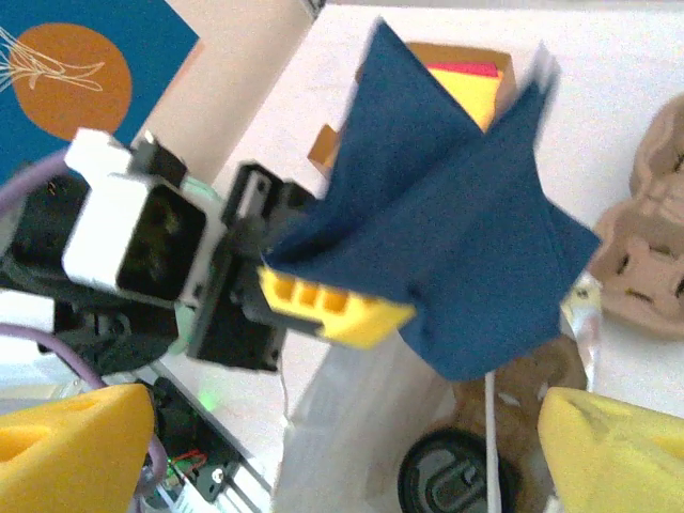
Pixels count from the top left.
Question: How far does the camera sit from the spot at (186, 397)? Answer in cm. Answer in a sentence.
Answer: The spot at (186, 397) has a depth from the camera of 61.1 centimetres.

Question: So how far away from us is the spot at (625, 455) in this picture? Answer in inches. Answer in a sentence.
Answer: The depth of the spot at (625, 455) is 2.6 inches.

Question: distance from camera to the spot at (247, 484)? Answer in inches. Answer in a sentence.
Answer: Relative to the camera, the spot at (247, 484) sits at a depth of 20.4 inches.

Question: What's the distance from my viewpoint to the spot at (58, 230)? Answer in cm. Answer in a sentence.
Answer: The depth of the spot at (58, 230) is 20.4 centimetres.

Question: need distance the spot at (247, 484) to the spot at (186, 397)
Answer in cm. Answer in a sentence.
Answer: The real-world distance between the spot at (247, 484) and the spot at (186, 397) is approximately 16.4 centimetres.

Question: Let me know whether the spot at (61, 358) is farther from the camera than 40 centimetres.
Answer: No.

